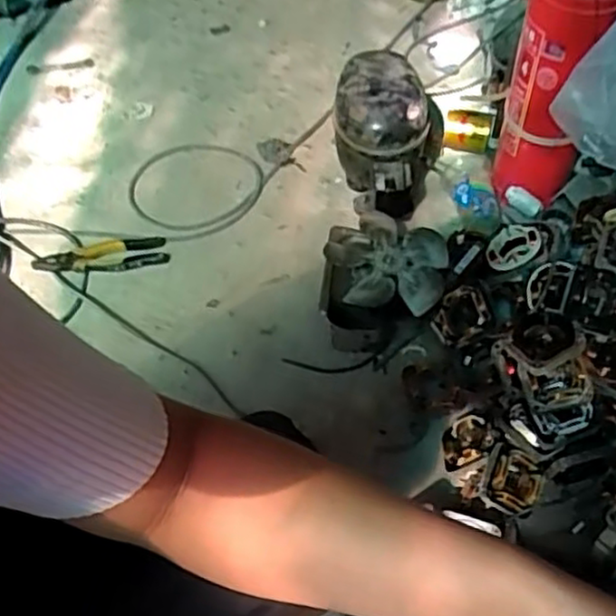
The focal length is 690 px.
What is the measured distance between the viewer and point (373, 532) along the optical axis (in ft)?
1.05

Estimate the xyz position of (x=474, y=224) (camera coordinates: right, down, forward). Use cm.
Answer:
(28.0, -12.9, 116.0)

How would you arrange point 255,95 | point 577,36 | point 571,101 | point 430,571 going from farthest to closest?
point 255,95, point 577,36, point 571,101, point 430,571

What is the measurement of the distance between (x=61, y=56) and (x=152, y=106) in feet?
0.75

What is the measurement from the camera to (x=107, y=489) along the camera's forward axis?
0.30m

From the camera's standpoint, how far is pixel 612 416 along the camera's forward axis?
874 mm

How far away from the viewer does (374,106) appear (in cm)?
108.1

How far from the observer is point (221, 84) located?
1.37 metres

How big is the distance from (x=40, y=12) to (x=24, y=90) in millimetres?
186

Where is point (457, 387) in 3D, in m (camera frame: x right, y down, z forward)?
(0.217, 0.116, 0.959)

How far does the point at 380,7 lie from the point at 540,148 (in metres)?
0.58

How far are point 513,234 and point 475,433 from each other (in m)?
0.29

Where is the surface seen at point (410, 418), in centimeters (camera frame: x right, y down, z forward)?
(15.1, 16.3, 96.8)

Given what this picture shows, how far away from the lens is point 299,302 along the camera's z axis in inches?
42.15

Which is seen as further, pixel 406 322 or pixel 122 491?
pixel 406 322

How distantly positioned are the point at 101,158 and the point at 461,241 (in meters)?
0.62

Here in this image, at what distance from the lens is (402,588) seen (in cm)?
30.9

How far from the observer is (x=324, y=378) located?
1.01 m

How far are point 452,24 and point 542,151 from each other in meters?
0.49

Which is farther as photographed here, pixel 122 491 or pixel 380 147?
pixel 380 147

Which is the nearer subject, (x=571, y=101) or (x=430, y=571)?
(x=430, y=571)

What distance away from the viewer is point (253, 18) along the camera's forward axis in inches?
56.97

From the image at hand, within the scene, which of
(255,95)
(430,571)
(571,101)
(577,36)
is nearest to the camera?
(430,571)
